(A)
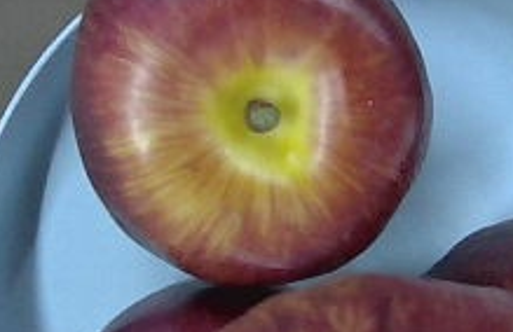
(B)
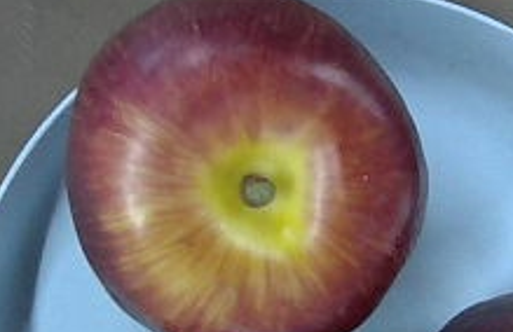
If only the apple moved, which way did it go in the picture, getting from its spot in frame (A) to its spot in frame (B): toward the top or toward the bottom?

toward the bottom

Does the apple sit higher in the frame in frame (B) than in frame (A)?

no

